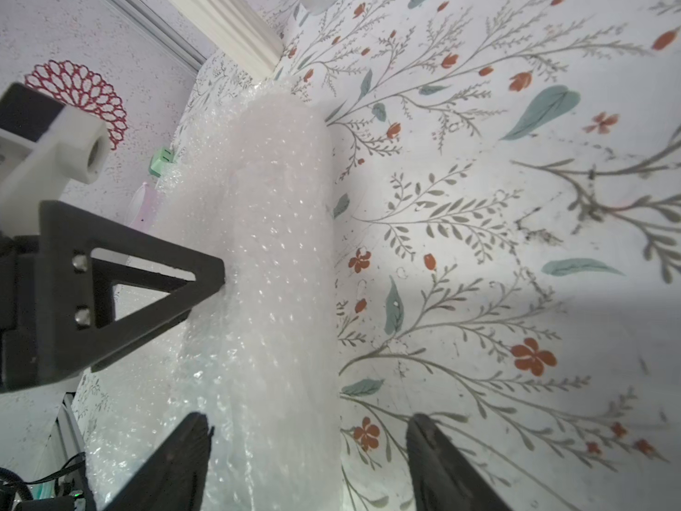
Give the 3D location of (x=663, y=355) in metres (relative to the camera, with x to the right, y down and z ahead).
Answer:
(0.109, 0.032, 0.120)

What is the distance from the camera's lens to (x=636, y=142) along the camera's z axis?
5.69 inches

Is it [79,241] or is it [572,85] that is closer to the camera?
[79,241]

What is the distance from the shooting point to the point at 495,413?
14.1cm

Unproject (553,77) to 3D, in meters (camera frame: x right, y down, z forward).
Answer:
(0.109, -0.086, 0.175)

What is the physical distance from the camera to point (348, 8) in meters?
0.337

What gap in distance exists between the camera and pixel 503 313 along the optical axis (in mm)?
152

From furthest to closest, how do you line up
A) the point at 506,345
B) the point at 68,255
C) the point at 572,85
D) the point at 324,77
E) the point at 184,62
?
the point at 184,62
the point at 324,77
the point at 572,85
the point at 506,345
the point at 68,255

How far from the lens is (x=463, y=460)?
7.8cm

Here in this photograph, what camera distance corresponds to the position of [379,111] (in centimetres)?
25.1

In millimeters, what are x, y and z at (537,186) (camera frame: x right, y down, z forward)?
(94, -31, 162)

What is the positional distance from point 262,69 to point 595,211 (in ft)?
1.302

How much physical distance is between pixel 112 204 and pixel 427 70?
650 millimetres

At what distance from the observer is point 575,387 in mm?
129

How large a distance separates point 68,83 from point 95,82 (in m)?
0.047

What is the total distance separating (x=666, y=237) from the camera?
0.424 ft

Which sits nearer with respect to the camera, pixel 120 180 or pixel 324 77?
pixel 324 77

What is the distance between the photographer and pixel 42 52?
1.685 feet

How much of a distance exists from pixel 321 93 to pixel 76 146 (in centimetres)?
22.4

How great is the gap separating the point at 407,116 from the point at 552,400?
180mm

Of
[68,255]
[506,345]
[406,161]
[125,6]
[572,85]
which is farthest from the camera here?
[125,6]

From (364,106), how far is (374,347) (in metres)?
0.184

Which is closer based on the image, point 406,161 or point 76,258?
point 76,258
